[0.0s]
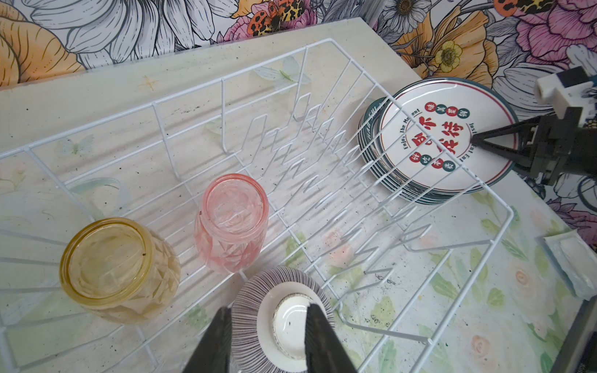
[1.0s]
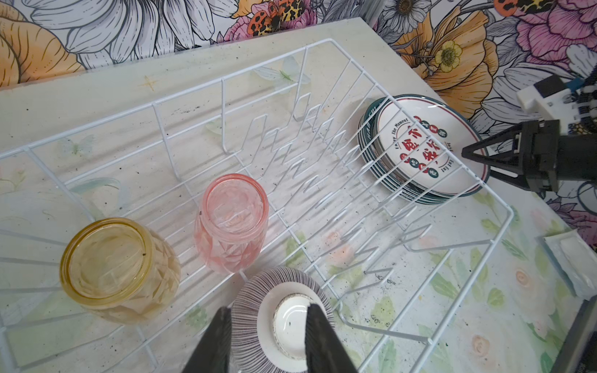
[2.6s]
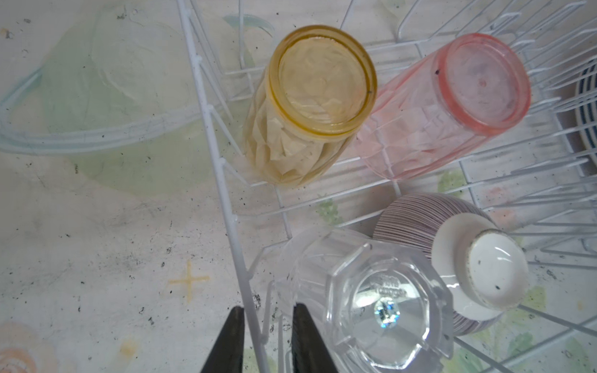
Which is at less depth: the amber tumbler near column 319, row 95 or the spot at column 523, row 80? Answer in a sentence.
I'd say the amber tumbler near column 319, row 95.
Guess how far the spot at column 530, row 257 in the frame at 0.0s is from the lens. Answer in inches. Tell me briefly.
18.5 inches, roughly.
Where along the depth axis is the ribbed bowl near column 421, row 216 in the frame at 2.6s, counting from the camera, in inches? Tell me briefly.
Estimated at 7.9 inches.
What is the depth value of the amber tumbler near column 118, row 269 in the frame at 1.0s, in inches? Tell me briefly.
Somewhere near 6.6 inches.
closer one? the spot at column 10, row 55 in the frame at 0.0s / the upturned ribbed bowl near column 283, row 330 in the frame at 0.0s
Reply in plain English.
The upturned ribbed bowl near column 283, row 330 in the frame at 0.0s, it seems.
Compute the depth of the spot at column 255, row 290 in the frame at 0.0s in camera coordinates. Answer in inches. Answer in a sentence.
It's about 9.7 inches away.
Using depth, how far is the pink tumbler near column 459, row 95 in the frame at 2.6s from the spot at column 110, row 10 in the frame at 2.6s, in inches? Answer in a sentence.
The distance is about 12.1 inches.
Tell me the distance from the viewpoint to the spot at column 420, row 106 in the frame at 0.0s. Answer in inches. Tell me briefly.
18.4 inches or so.
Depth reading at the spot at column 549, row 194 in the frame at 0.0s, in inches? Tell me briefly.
About 23.7 inches from the camera.
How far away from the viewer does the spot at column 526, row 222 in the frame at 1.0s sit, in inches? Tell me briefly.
Somewhere near 20.0 inches.
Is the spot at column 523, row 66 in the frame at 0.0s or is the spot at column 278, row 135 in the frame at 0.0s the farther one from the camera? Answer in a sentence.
The spot at column 523, row 66 in the frame at 0.0s is farther.
